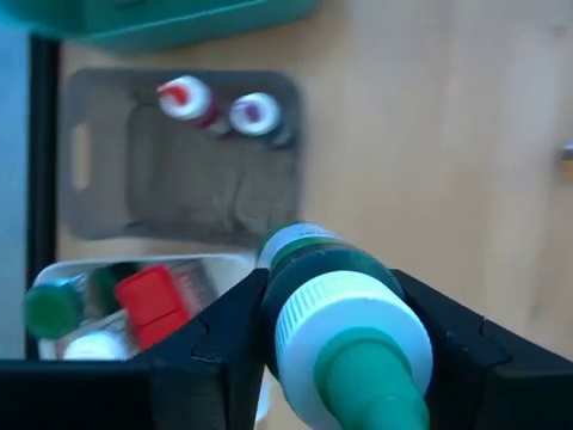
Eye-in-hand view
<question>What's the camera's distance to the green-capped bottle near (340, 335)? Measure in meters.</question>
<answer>0.067 m</answer>
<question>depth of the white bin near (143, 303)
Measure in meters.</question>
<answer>0.305 m</answer>
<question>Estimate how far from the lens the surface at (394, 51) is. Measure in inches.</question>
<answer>13.8 in</answer>
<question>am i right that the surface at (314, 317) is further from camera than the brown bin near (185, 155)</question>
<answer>no</answer>
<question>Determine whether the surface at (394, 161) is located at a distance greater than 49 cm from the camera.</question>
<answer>no</answer>
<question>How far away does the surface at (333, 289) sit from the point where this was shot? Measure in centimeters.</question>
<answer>7.1 cm</answer>
